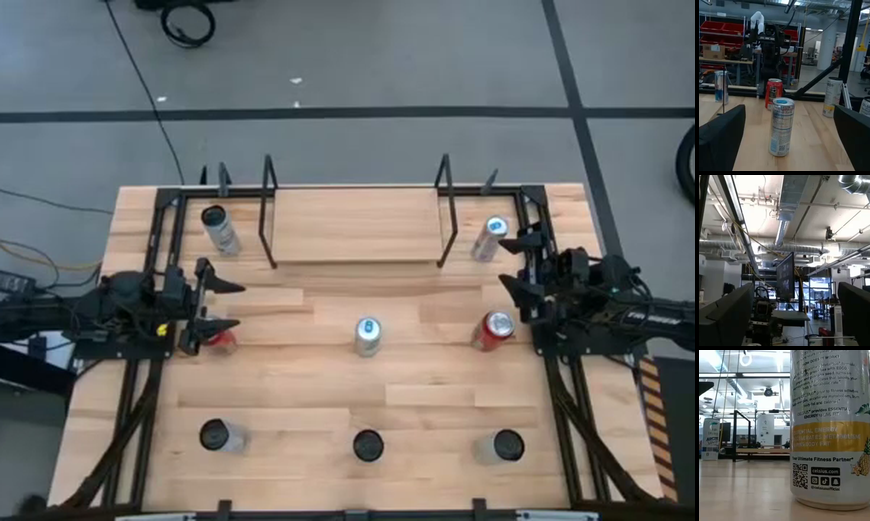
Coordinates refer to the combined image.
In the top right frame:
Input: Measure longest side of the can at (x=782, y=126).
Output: About 146 mm.
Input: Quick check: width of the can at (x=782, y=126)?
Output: About 48 mm.
